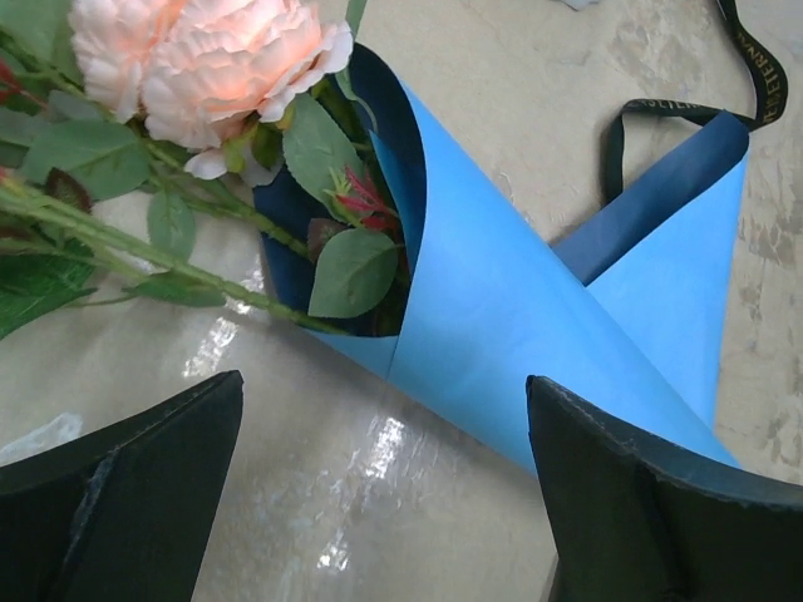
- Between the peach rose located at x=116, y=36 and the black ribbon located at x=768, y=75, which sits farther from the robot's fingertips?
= black ribbon
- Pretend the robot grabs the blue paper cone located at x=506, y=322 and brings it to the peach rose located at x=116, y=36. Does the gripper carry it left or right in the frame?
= left
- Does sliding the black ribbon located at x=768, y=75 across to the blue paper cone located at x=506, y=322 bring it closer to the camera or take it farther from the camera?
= closer
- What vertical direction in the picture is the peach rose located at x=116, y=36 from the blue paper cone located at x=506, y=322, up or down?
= up
